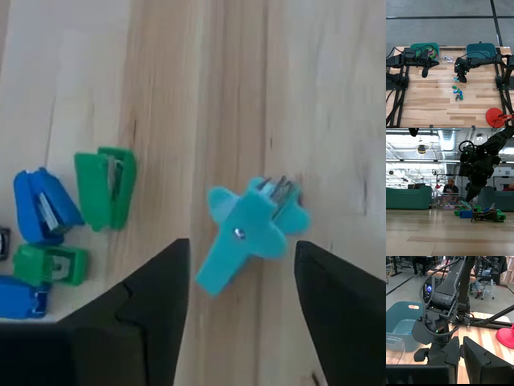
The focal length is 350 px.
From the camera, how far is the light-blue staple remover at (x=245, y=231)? 121 mm
